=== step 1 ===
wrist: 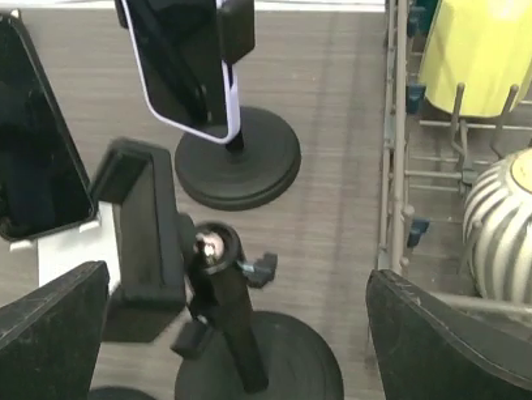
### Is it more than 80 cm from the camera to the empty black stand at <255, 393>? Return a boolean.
False

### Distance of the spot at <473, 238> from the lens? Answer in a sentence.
Relative to the camera, the spot at <473, 238> sits at a depth of 27.6 cm.

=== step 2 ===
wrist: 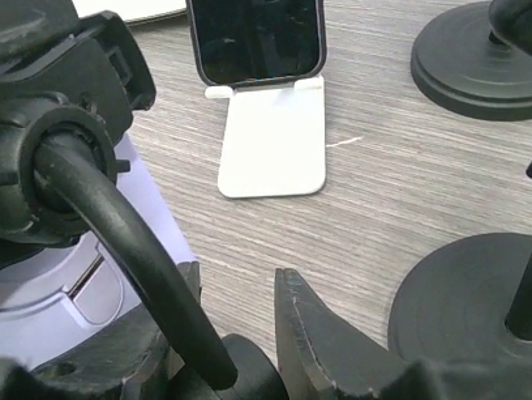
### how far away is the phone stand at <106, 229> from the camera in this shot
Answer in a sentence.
The picture puts the phone stand at <106, 229> at a depth of 7.6 cm.

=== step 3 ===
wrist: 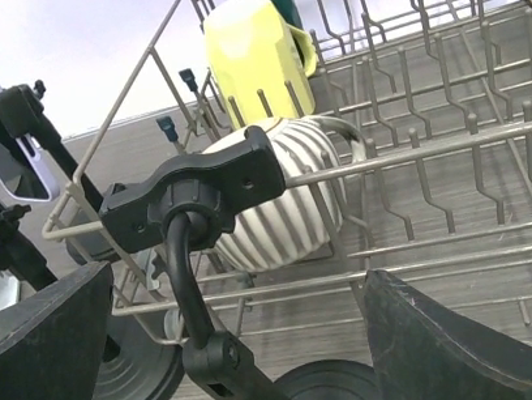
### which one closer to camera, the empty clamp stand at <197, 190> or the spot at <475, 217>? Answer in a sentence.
Comparing the empty clamp stand at <197, 190> with the spot at <475, 217>, the nearer to the camera is the empty clamp stand at <197, 190>.

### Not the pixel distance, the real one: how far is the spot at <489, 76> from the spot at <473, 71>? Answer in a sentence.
Taking depth into account, the spot at <489, 76> and the spot at <473, 71> are 4.1 cm apart.

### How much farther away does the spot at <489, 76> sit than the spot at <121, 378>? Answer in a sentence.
Subtracting the depth of the spot at <121, 378> from that of the spot at <489, 76> gives 10.7 cm.

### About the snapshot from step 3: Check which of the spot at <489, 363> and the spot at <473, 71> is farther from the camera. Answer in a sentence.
Between the spot at <489, 363> and the spot at <473, 71>, the greater distance from the camera belongs to the spot at <473, 71>.

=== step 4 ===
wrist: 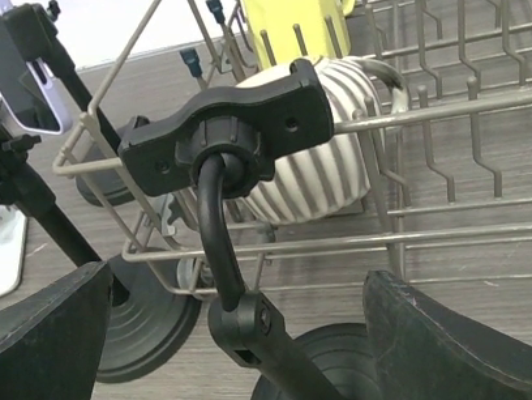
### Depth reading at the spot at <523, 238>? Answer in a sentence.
Judging by eye, the spot at <523, 238> is 29.1 cm from the camera.

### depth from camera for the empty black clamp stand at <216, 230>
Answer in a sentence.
The distance between the lens and the empty black clamp stand at <216, 230> is 15.3 cm.

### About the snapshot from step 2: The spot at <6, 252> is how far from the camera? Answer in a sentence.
Looking through the camera, the spot at <6, 252> is about 9.6 cm away.

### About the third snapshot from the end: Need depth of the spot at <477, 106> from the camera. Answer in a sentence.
The camera is separated from the spot at <477, 106> by 32.2 cm.

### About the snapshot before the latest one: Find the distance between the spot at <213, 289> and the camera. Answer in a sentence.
Relative to the camera, the spot at <213, 289> sits at a depth of 42.4 cm.

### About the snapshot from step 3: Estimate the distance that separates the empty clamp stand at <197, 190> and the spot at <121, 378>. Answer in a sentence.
The segment joining the empty clamp stand at <197, 190> and the spot at <121, 378> has a length of 23.2 cm.

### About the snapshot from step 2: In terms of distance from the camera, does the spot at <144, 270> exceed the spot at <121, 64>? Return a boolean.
False

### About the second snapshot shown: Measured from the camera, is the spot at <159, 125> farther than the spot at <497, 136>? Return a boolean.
True

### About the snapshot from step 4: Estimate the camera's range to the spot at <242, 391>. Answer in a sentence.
The spot at <242, 391> is at a depth of 31.2 cm.

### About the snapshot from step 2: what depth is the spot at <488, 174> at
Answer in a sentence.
The spot at <488, 174> appears at a camera distance of 29.9 cm.

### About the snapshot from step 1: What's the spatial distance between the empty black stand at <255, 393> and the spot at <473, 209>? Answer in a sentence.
The direct distance between the empty black stand at <255, 393> and the spot at <473, 209> works out to 17.3 cm.

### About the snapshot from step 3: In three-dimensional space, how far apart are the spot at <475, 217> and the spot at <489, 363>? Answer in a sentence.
The estimated distance from the spot at <489, 363> to the spot at <475, 217> is 32.6 cm.

